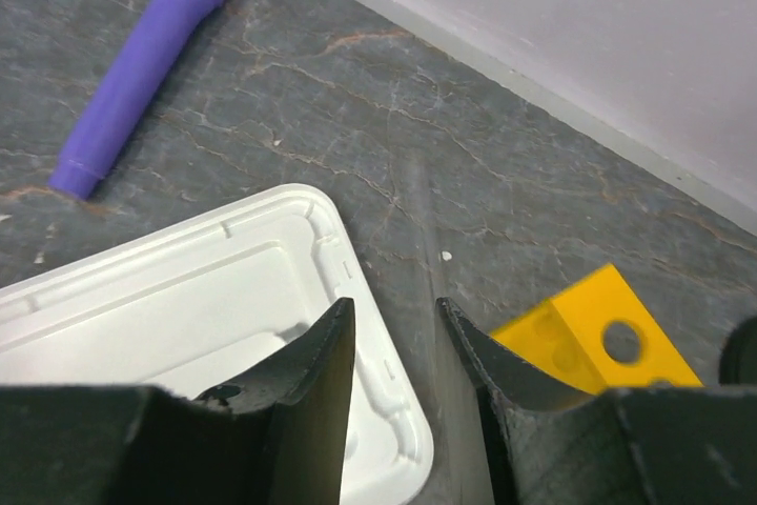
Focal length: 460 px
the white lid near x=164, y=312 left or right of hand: Left.
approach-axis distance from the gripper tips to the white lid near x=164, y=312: 0.08m.
